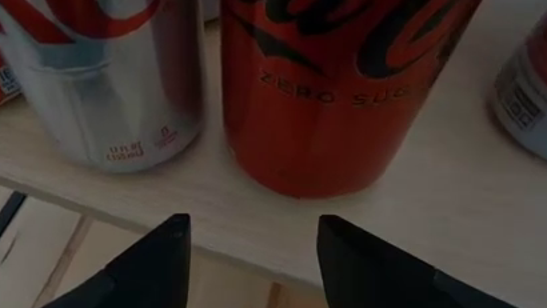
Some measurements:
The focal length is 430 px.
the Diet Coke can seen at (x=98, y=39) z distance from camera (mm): 107
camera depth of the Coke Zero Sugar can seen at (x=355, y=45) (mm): 94
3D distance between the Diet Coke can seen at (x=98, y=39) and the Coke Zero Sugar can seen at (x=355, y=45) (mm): 64
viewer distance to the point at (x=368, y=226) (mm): 162
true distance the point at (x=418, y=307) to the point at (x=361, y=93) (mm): 55
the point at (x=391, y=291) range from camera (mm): 73
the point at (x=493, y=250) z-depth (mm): 161
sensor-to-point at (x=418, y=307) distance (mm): 66
